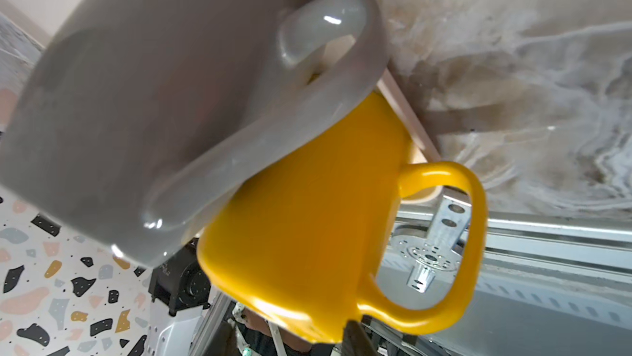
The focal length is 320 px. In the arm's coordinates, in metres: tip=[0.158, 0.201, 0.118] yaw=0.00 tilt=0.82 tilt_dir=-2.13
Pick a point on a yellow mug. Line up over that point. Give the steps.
Yellow mug: at (291, 248)
Where the gripper would land: (395, 99)
Offset right in the picture ≈ -0.011 m
Offset up in the picture ≈ -0.016 m
Picture right, in the arm's axes = (cos(yaw), sin(yaw)) = (cos(0.00), sin(0.00)) = (1.000, 0.000)
Picture up, in the arm's axes = (-sin(yaw), cos(yaw)) = (0.000, 1.000)
Move = offset right * picture right + offset up * picture up = -0.011 * (1.000, 0.000) + (-0.016) * (0.000, 1.000) = (-0.011, -0.016) m
Goal = tip + move = (0.158, 0.201) + (-0.011, -0.016) = (0.147, 0.185) m
Distance to move = sqrt((-0.011)^2 + (-0.016)^2) = 0.019 m
Already lined up (within 0.02 m)? 0.019 < 0.02, so yes
